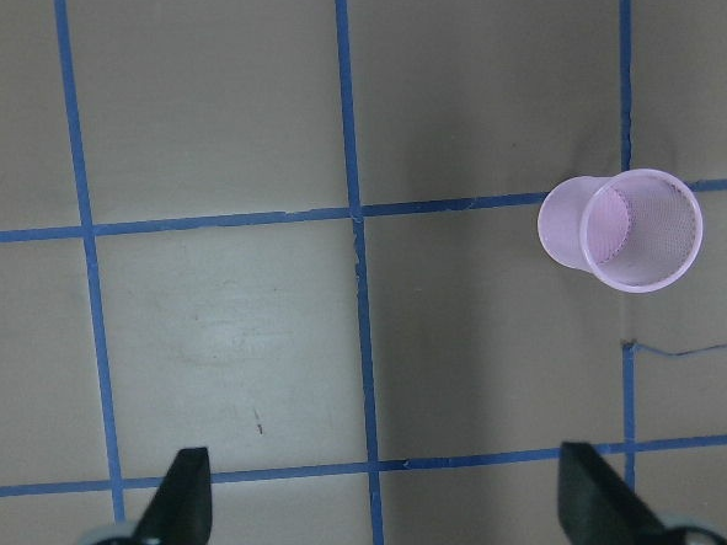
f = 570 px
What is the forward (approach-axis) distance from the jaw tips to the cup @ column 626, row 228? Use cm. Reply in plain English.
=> About 35.8cm.
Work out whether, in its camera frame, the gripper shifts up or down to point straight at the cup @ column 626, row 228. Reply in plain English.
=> In the picture, up.
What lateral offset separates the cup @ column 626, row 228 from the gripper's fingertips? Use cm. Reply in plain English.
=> About 24.4cm to the right, I think.
